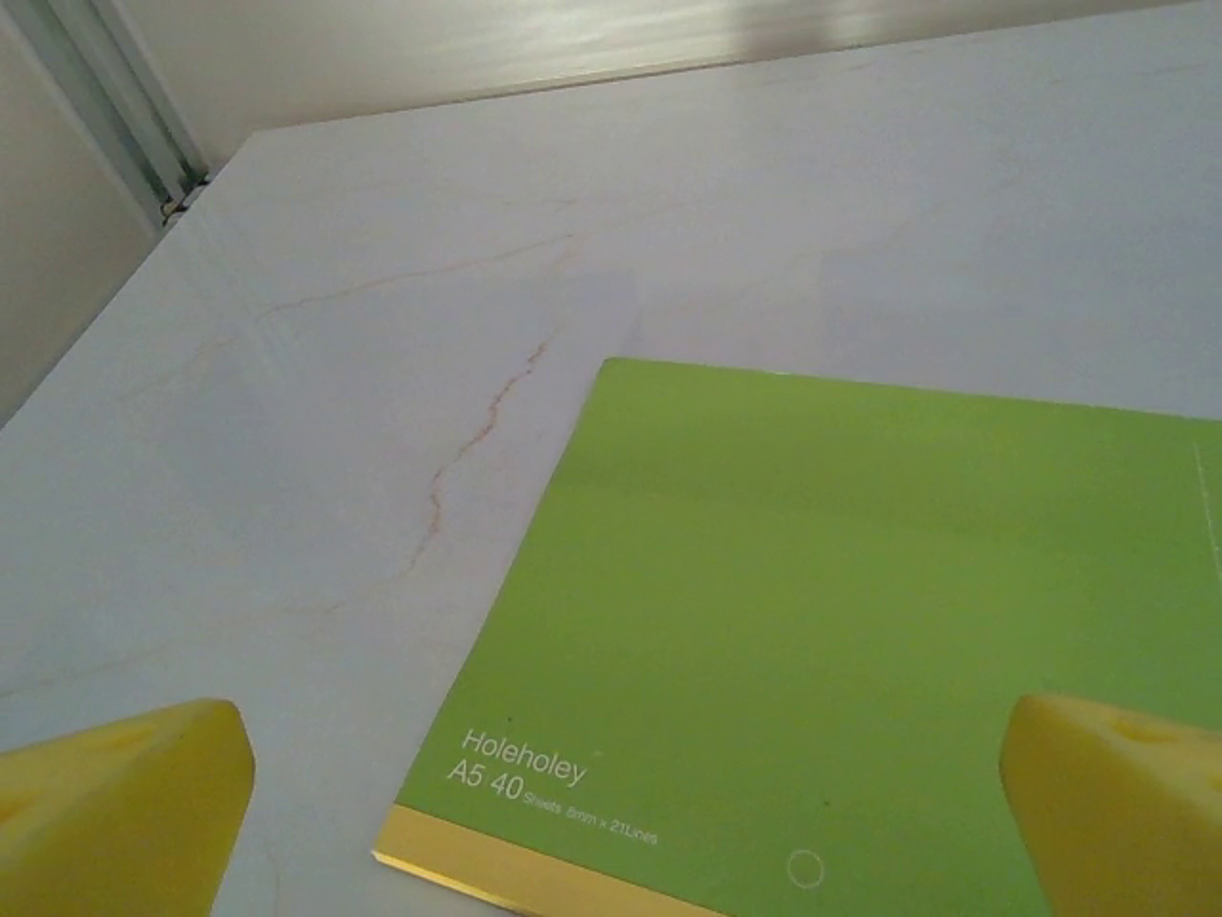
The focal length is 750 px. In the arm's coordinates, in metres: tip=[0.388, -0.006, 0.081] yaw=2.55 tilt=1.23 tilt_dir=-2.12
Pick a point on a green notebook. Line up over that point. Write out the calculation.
Green notebook: at (862, 612)
Spot straight below the gripper: (673, 895)
Offset right in the image ≈ 0.048 m
Offset up in the image ≈ 0.058 m
Image right, in the arm's axes = (cos(yaw), sin(yaw)) = (cos(2.55), sin(2.55)) = (-0.830, 0.558)
Image up, in the arm's axes = (-sin(yaw), cos(yaw)) = (-0.558, -0.830)
Move = offset right × image right + offset up × image up = 0.048 × (-0.830, 0.558) + 0.058 × (-0.558, -0.830) = (-0.072, -0.021) m
New position = tip + move = (0.388, -0.006) + (-0.072, -0.021) = (0.316, -0.027) m
Length of the move = √((-0.072)² + (-0.021)²) = 0.075 m
Lined up already (within 0.02 m)? 0.075 ≥ 0.02, so no
